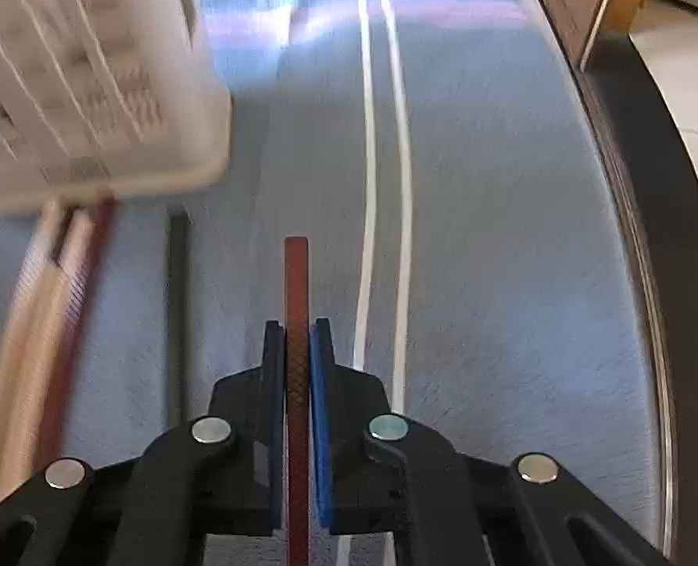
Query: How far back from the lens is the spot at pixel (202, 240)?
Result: 17.7 centimetres
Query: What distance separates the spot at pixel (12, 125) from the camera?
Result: 14.9 centimetres
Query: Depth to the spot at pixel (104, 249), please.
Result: 17.6 centimetres
